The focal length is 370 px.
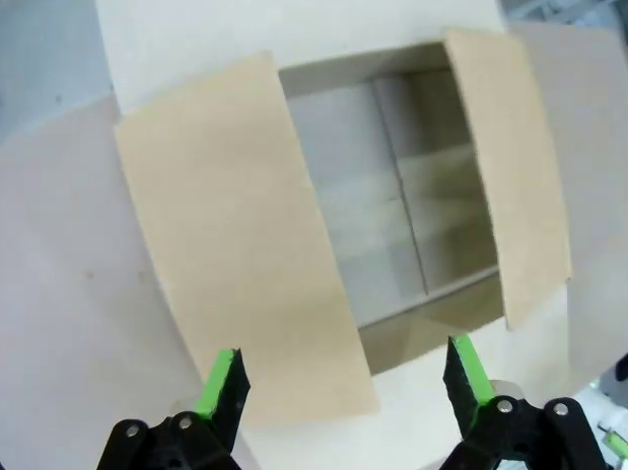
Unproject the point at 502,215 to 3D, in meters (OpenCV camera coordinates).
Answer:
(0.139, -0.015, 0.248)

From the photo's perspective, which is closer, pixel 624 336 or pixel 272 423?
pixel 272 423

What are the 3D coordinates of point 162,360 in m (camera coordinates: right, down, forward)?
(-0.158, 0.130, 0.347)

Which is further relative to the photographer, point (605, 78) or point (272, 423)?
point (605, 78)

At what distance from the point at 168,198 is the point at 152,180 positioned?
0.017m

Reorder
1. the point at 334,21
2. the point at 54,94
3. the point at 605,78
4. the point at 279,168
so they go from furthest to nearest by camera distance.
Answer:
the point at 54,94
the point at 605,78
the point at 334,21
the point at 279,168

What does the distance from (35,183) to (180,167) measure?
224mm

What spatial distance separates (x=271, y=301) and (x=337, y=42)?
0.634 feet

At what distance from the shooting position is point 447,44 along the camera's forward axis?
0.226 metres

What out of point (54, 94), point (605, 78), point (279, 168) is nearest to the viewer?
point (279, 168)

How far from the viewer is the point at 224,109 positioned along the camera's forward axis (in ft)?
0.679

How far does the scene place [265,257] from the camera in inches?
8.66

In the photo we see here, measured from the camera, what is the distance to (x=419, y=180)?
37.5 cm

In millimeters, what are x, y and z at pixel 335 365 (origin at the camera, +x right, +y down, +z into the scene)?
(14, 83, 225)

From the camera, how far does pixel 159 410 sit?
35.2 cm

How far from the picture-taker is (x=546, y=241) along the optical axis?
28.0 cm

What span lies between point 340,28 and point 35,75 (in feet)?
4.415

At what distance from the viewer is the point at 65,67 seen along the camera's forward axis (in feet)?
3.288

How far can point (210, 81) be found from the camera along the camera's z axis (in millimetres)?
206

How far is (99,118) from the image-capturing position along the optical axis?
0.313 meters

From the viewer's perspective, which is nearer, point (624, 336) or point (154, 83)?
point (154, 83)

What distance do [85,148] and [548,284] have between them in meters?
0.459

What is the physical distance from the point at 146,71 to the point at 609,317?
710 mm
